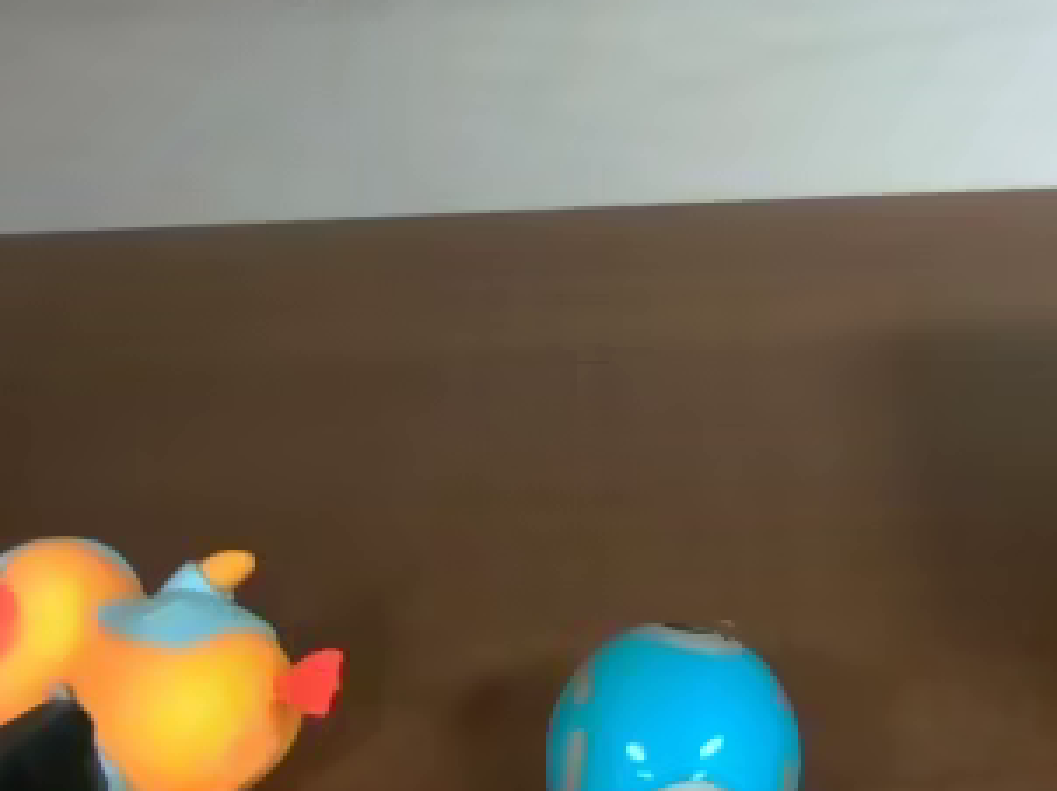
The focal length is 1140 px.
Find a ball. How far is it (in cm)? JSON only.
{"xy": [670, 722], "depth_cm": 24.4}
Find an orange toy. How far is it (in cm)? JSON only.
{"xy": [180, 673], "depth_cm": 27.2}
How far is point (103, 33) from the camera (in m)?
0.574
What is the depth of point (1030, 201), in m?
0.609
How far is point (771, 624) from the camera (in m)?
0.344
